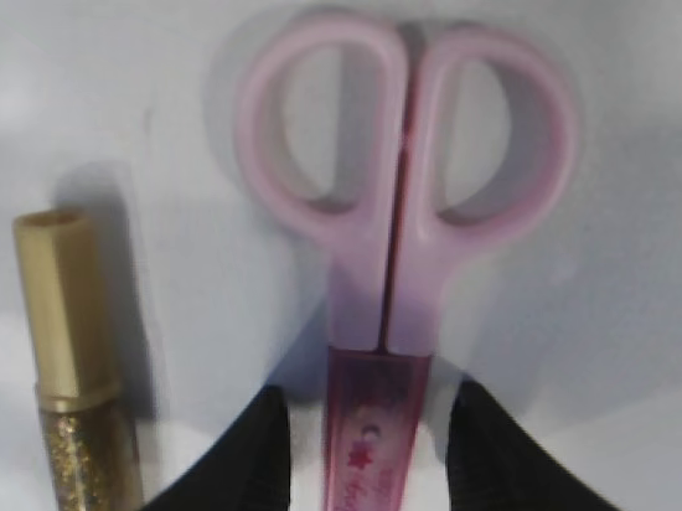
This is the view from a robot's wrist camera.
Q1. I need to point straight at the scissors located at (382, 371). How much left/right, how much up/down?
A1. 0.3 cm to the right / 1.3 cm up

